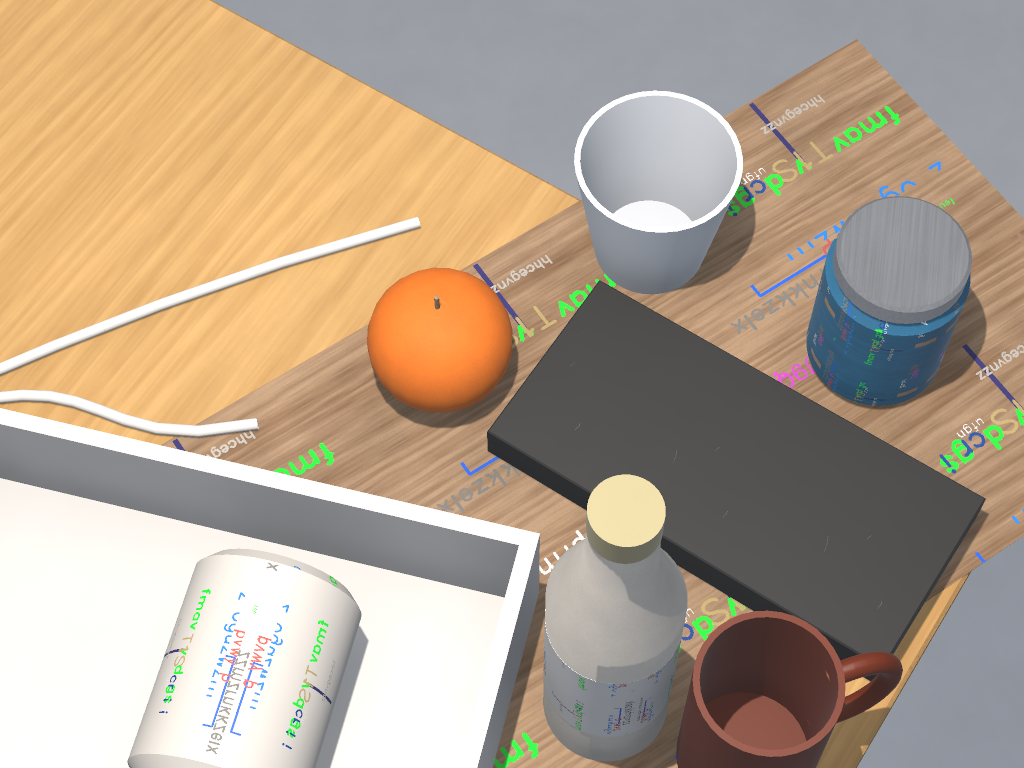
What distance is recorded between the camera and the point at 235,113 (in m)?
1.130

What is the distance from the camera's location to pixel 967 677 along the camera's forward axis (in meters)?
1.897

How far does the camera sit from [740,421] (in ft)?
3.325

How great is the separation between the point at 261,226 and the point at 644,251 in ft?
0.714

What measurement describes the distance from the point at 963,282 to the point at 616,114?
0.651 ft

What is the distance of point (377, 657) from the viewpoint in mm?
981

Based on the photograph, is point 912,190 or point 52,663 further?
point 912,190

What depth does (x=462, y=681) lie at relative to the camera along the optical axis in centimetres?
97.5

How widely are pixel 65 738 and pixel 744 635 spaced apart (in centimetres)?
32.8

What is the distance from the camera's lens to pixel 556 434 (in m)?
1.011

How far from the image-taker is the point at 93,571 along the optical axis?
100.2 cm

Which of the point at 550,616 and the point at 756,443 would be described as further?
the point at 756,443

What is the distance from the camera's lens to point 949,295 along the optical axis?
3.141 ft

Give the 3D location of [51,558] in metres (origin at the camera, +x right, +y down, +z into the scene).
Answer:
(-0.229, 0.087, 1.005)

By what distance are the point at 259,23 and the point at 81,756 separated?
1.413m

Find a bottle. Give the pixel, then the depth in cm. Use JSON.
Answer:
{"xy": [613, 626], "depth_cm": 81.9}

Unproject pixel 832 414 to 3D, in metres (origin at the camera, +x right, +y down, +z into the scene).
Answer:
(0.161, 0.015, 1.015)

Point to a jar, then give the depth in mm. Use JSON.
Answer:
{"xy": [889, 300], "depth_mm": 956}

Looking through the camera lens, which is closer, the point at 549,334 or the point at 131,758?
the point at 131,758
